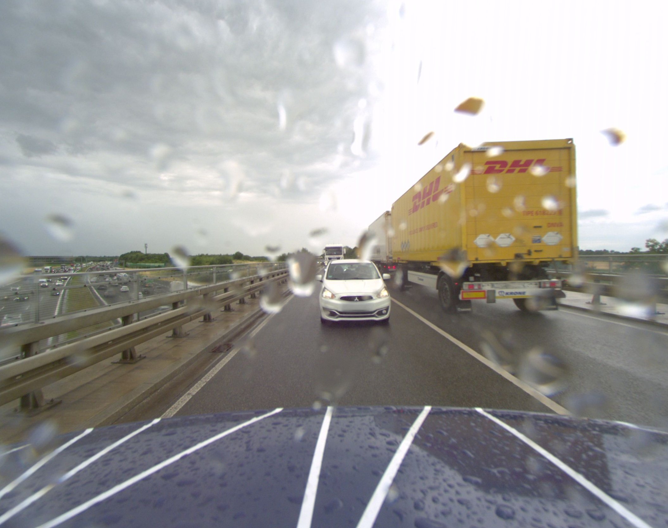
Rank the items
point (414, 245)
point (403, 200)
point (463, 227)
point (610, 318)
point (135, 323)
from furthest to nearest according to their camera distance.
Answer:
point (403, 200)
point (414, 245)
point (463, 227)
point (610, 318)
point (135, 323)

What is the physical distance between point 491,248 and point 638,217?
1.97m

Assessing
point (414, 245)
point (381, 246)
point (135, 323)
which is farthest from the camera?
point (381, 246)

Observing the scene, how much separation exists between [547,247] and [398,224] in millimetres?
8853

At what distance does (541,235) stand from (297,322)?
5.54m

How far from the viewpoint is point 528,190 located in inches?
166

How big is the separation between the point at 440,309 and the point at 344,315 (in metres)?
4.20

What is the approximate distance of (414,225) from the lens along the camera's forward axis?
32.4ft

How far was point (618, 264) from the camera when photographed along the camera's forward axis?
4.38 meters

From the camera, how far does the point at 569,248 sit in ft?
14.3

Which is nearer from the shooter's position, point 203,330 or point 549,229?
point 549,229

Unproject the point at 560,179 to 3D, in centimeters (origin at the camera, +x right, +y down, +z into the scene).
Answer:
(335, -124, 431)

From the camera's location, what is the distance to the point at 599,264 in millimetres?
4366

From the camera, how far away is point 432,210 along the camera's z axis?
7.94 metres

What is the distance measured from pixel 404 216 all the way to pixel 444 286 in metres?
4.23

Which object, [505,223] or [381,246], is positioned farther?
[381,246]

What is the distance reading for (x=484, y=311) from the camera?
18.0 feet

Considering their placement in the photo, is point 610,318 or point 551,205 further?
point 610,318

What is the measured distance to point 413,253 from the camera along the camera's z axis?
398 inches

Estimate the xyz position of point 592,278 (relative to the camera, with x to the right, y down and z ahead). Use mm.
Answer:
(4177, 233, 4713)

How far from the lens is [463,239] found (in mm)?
6194

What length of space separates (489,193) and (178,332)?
5929 mm

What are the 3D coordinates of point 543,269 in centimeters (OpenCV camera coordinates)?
(321, 9, 447)
